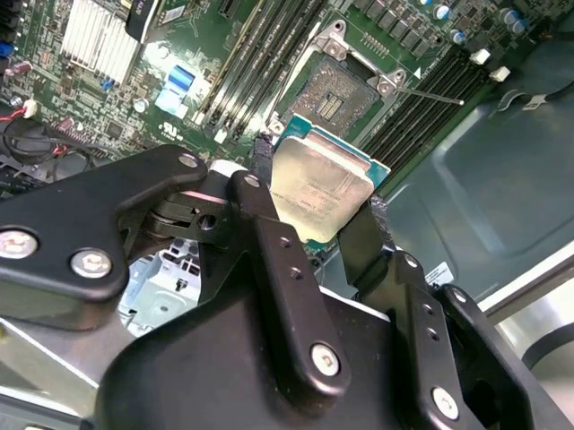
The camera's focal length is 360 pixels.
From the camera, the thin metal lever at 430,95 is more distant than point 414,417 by 20cm.
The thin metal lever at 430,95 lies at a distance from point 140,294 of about 27cm.
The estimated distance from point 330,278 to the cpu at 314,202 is 20cm.
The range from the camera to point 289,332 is 6cm.
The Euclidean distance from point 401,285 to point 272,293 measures 5cm.
